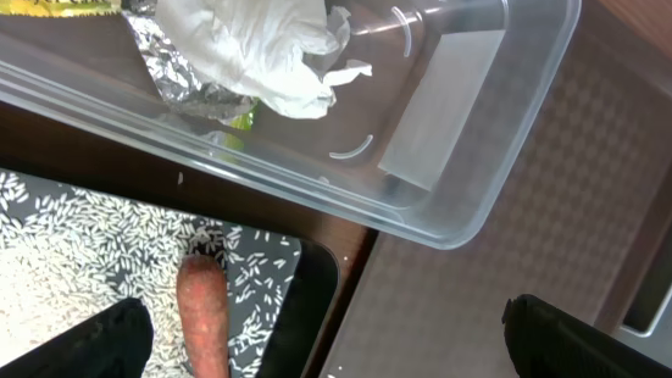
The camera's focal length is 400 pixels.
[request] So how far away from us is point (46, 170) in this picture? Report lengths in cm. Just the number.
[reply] 19.4
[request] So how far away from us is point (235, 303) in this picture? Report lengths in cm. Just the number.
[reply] 24.9
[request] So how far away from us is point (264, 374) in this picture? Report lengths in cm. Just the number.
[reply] 27.1
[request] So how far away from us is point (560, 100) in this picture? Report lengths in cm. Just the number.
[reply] 30.9
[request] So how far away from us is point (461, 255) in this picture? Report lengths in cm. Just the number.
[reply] 31.2
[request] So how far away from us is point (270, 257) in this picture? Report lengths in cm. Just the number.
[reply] 25.1
